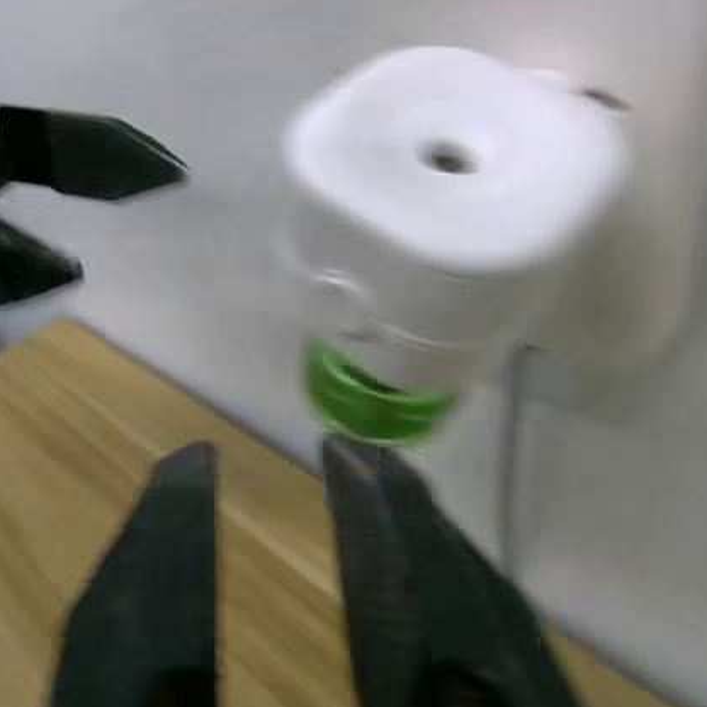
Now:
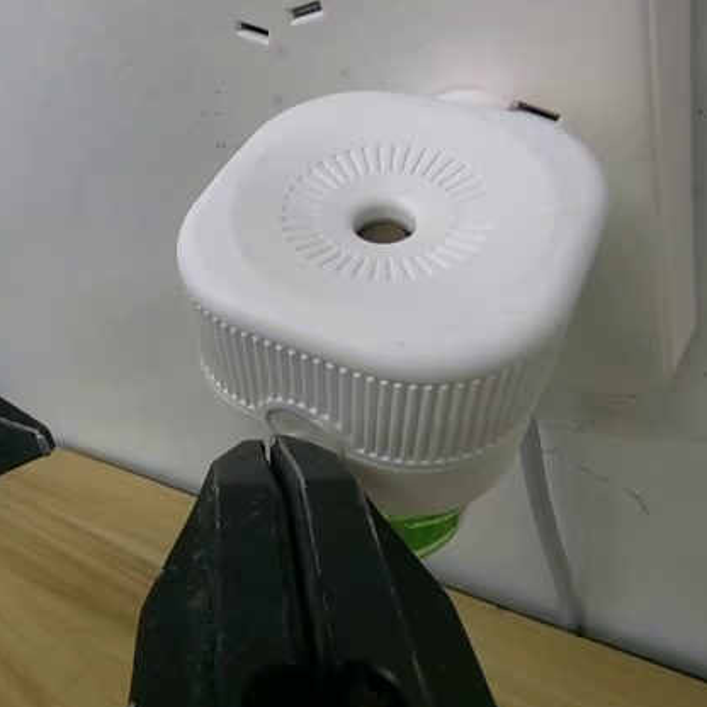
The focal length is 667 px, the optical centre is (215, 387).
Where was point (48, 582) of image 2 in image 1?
[45, 442]
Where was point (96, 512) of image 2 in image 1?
[104, 394]
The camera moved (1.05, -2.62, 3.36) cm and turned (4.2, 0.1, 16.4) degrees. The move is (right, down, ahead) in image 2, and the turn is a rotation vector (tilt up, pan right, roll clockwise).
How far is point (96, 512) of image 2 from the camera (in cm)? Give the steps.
Same point in image 1: (104, 394)
Lens distortion: small
Corrected for the turn = (104, 394) rotated by (-4.2, -0.1, -16.4) degrees = (116, 474)
Disparity in y = 474 - 512 = -38 px
Pixels from centre = 474 - 387 = 87 px
Depth = (focal length * move down - pixels from centre * move ahead) / disparity = (667 * (-2.62) - 87 * 3.36) / (-38) = (-1747.54 - 292.32) / (-38) = -2039.86 / (-38) = 53.7 cm
